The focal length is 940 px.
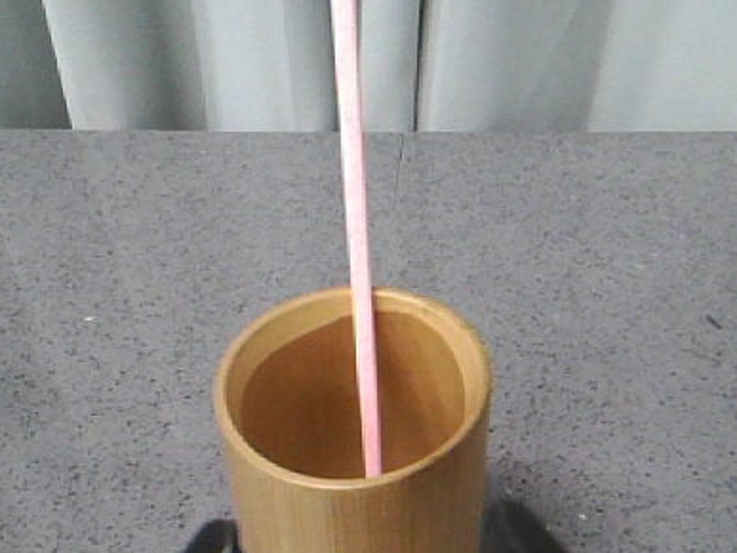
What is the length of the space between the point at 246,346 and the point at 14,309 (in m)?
0.27

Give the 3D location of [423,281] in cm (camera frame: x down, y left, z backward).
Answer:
(0.3, -3.0, -51.1)

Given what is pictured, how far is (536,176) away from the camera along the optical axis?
587 millimetres

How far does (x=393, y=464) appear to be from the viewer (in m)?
0.35

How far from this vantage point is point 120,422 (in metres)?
0.43

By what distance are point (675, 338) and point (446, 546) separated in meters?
0.24

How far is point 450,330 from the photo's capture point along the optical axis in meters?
0.29

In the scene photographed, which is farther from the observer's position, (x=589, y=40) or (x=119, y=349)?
(x=589, y=40)

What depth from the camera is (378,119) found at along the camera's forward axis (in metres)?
0.64

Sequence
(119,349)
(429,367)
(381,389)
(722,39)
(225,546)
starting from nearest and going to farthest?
(225,546) → (429,367) → (381,389) → (119,349) → (722,39)

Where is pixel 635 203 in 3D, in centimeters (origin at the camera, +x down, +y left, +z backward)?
(-4.3, -15.7, -55.9)

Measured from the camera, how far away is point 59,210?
1.895 feet

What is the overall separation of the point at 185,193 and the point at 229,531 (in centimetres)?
49.7

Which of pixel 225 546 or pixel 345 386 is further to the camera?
pixel 345 386

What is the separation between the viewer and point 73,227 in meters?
0.56

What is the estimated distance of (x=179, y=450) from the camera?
42.0 cm

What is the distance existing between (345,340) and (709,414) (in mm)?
205

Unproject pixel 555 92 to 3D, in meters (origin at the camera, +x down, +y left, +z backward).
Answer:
(-0.125, -0.127, -0.649)

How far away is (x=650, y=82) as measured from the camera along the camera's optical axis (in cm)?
64.3

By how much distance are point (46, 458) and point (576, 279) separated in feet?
0.93

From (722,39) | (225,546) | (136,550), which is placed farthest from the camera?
(722,39)

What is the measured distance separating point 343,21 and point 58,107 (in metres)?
0.48

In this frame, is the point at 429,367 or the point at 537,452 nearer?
the point at 429,367
